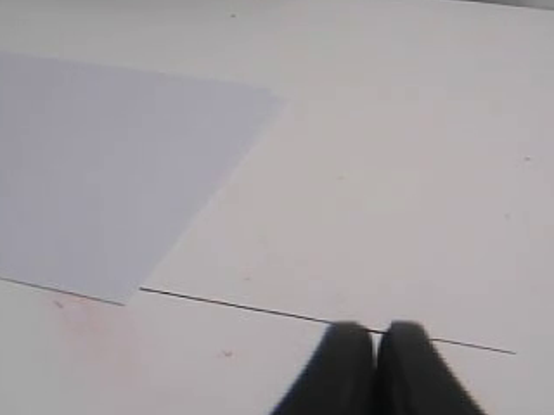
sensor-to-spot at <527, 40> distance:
60.9 centimeters
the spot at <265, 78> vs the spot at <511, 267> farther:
The spot at <265, 78>
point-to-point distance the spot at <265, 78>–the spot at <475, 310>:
24.9 centimeters
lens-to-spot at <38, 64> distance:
58.7 centimeters
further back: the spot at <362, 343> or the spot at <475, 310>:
The spot at <475, 310>
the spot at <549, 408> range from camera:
33.2 centimeters
